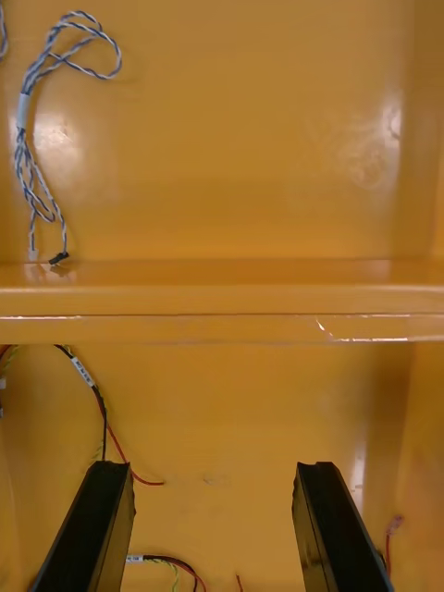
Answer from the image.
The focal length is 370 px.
**Quick one: the spot at [360, 324] or the spot at [354, 481], which is farther out from the camera? Answer in JSON.**
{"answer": "spot at [354, 481]"}

**is the camera less than 6 inches away from the spot at [138, 400]
Answer in JSON.**
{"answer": false}

**please estimate depth for the spot at [372, 425]
Answer in inches. Answer in JSON.**
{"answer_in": 10.5}

**Where along the depth axis is the spot at [49, 227], counting from the camera in inches? Answer in JSON.**
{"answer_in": 9.4}

**Can you estimate how far the spot at [372, 425] is from the spot at [354, 481] in inches? Answer in JSON.**
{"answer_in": 1.9}

**Give me the direct distance from the spot at [49, 227] to the spot at [360, 324]. Answer in inches. Answer in JSON.**
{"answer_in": 7.8}

